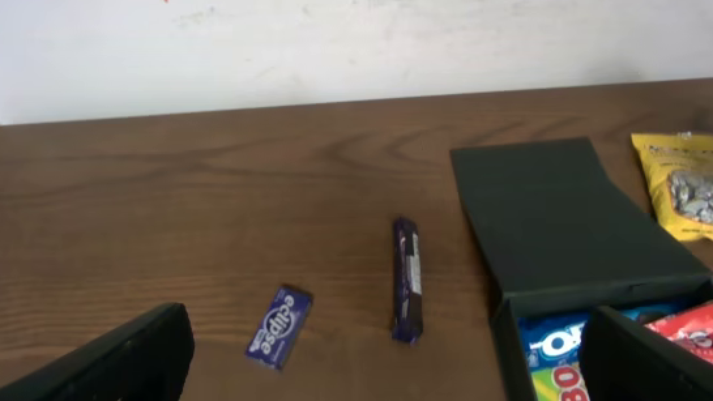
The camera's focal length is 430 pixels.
Operator: Which direction, left or right from the camera's perspective, does the small blue Eclipse gum packet @ 269,348 travel if someone pushes it directly toward the red snack packet @ 696,328?
Robot: Right.
Operator: If the small blue Eclipse gum packet @ 269,348 is towed to the left on screen, is it being pulled toward the red snack packet @ 696,328?
Robot: No.
